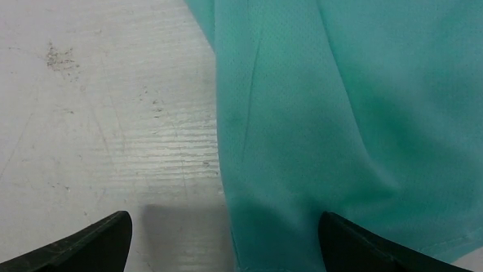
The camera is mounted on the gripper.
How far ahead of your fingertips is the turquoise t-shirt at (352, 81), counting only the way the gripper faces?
About 3.9 centimeters
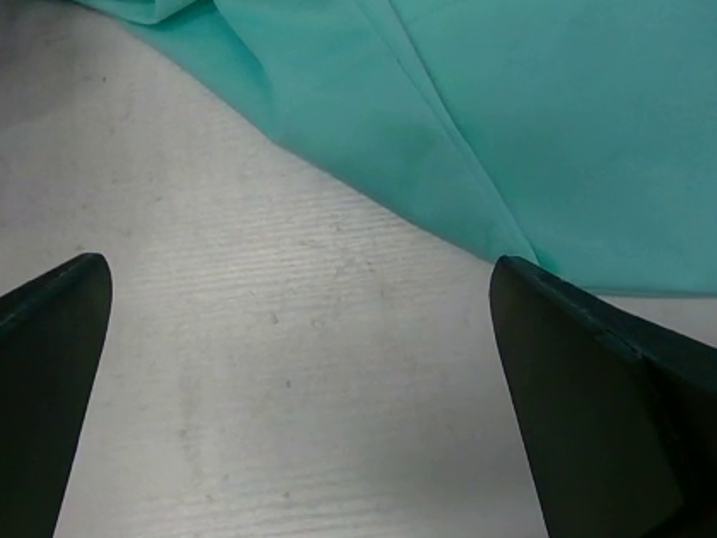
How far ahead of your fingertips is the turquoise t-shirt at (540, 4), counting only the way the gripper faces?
About 15.5 centimeters
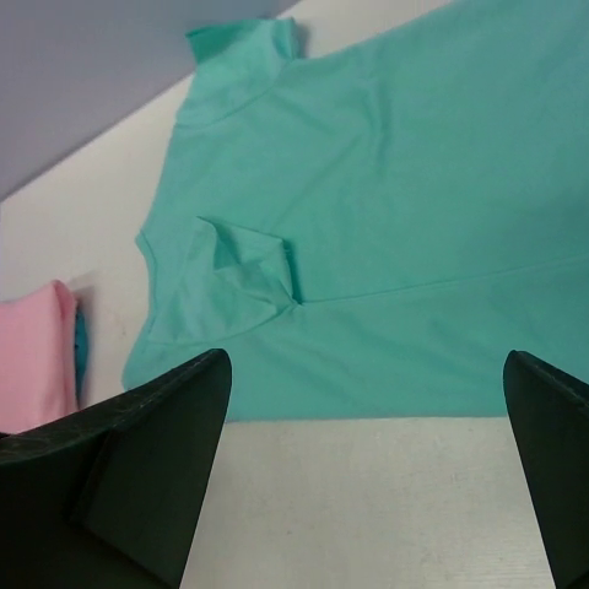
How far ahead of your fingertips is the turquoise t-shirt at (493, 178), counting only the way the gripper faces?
About 21.6 centimeters
